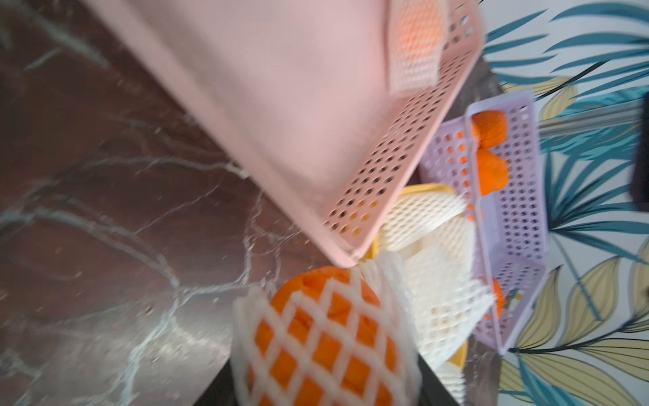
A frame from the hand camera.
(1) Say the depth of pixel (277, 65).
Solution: Around 0.223 m.
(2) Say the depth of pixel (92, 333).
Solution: Around 0.155 m.
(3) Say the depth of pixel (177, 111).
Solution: Around 0.180 m.
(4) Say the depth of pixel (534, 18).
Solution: Around 0.420 m.
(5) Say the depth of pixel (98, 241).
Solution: Around 0.156 m.
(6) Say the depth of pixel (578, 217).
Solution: Around 0.551 m.
